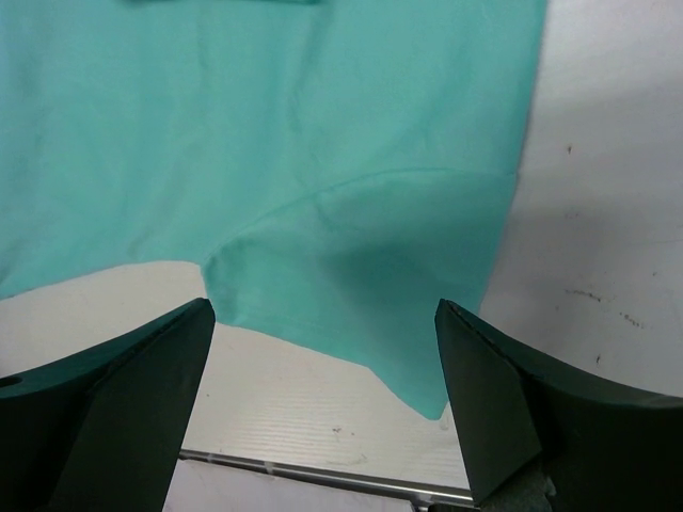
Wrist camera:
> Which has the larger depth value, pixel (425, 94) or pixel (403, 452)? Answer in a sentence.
Between pixel (425, 94) and pixel (403, 452), the one lying at greater depth is pixel (403, 452).
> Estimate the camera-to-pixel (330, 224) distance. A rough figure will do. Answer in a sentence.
Relative to the camera, pixel (330, 224) sits at a depth of 9 inches.
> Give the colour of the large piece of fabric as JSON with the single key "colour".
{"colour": "teal"}
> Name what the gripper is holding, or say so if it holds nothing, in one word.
Nothing
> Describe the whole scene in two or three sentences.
A teal garment or piece of fabric lies spread on a pale, lightly marked surface, with part of its edge folded or creased. Two dark gripper fingers reach in from the lower left and lower right, set wide apart. A thin metal bar runs along the bottom of the view.
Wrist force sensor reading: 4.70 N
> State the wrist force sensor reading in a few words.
4.70 N
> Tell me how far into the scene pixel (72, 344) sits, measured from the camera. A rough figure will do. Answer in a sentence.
From the viewpoint of this photo, pixel (72, 344) is 14 inches away.
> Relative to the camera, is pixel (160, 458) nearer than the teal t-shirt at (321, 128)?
yes
